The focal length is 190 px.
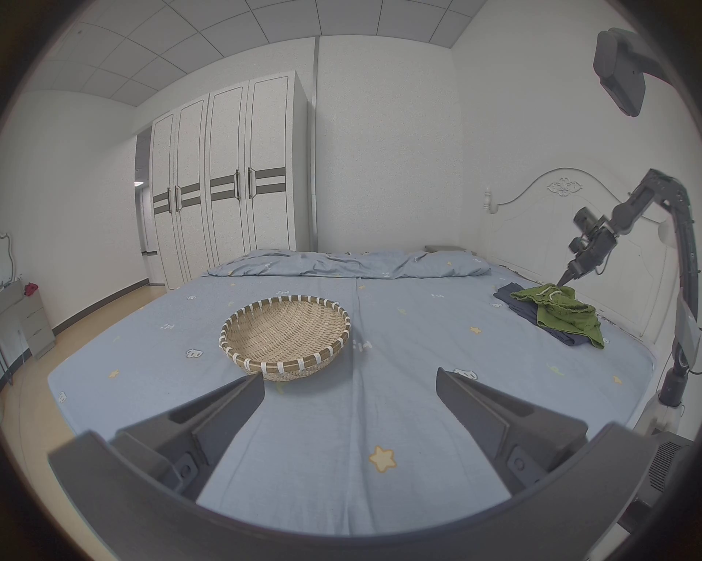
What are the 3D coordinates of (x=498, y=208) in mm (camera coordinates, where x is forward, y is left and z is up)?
(1146, -1106, 545)

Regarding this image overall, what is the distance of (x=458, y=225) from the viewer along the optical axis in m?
1.847

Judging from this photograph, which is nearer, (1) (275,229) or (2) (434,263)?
(2) (434,263)

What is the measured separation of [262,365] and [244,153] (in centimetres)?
158.5

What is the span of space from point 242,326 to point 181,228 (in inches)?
66.10

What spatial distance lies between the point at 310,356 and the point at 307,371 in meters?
0.032

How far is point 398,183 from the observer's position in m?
1.722

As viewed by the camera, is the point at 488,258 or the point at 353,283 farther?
the point at 488,258

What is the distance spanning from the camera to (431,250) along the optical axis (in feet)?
5.550

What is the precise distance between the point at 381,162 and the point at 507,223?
1.240 m

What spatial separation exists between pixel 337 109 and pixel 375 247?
1468 mm

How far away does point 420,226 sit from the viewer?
6.064ft

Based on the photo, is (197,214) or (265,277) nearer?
(265,277)

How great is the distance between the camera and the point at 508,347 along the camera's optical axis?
0.377m

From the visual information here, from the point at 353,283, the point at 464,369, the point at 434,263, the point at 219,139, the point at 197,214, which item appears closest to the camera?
the point at 464,369

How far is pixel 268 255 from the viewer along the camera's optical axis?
3.712ft

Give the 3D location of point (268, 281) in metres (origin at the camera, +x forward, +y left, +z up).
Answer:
(0.850, 0.384, -0.003)

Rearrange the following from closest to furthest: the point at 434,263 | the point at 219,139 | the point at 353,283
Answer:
the point at 353,283, the point at 434,263, the point at 219,139

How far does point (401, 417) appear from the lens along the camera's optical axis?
0.821ft

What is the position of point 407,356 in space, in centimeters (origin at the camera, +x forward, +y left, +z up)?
(38.3, -12.2, -16.3)

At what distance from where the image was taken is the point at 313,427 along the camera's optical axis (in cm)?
23.3

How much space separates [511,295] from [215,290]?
1.260m

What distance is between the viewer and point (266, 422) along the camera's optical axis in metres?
0.231
